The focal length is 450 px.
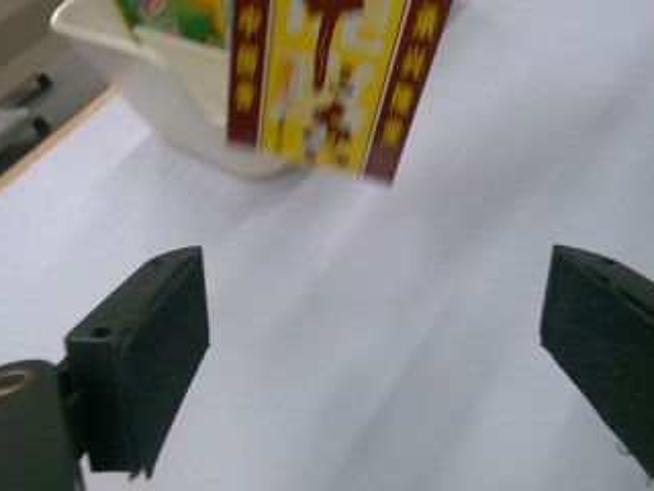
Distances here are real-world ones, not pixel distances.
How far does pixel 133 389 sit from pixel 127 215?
0.237 m

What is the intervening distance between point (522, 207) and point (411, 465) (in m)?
0.123

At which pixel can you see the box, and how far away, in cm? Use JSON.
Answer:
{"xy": [334, 82], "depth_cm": 14.0}

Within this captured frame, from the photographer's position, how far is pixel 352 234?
223 mm

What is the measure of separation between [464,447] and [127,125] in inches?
12.46

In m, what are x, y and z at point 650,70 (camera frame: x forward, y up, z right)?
(0.230, 0.091, 0.170)

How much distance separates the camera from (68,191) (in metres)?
0.312

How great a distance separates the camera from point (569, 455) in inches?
5.79

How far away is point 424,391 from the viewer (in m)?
0.171

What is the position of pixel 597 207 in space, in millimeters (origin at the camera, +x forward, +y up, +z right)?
(195, 17, 120)

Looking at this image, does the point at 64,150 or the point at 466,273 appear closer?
the point at 466,273

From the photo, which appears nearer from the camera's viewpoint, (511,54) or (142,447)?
(142,447)

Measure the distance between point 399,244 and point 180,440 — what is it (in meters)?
0.130

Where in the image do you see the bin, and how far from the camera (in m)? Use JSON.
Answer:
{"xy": [170, 93], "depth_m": 0.216}

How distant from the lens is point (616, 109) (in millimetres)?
222

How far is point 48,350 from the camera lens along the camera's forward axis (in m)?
0.234

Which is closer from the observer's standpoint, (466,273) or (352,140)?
(352,140)

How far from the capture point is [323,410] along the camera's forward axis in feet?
0.584

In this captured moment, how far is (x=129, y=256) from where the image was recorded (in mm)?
257
